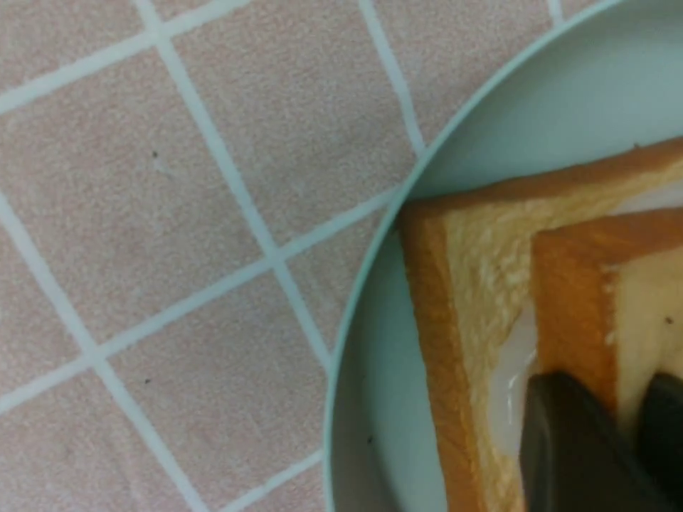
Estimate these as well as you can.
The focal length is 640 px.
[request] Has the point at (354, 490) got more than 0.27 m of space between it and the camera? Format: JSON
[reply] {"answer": false}
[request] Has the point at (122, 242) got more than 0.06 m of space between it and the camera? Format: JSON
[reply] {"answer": true}
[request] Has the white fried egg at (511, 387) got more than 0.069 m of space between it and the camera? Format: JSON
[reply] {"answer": true}
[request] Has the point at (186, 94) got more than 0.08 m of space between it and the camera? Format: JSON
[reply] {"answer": true}
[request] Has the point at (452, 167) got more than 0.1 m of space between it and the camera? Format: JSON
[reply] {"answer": true}
